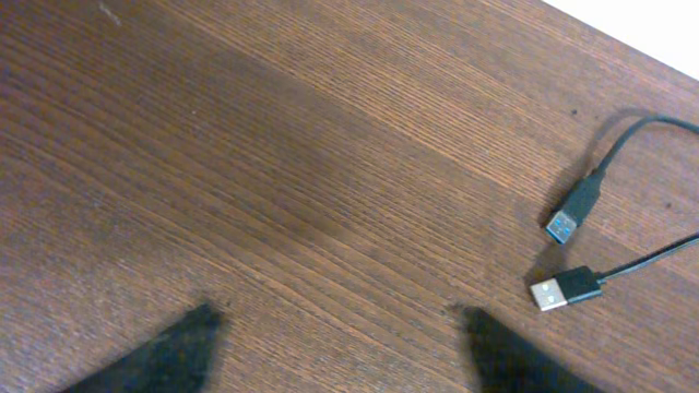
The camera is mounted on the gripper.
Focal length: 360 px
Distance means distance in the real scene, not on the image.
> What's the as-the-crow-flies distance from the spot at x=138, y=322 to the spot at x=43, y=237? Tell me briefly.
Around 2.2 in.
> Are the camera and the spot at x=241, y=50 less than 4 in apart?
no
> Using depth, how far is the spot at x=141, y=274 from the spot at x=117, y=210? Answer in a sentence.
That's roughly 1.3 in.
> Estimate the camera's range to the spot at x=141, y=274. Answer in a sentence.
It's about 6.0 in away.
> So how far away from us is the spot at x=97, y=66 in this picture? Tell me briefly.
Maybe 7.0 in.
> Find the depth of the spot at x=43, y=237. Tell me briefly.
Looks like 5.9 in.
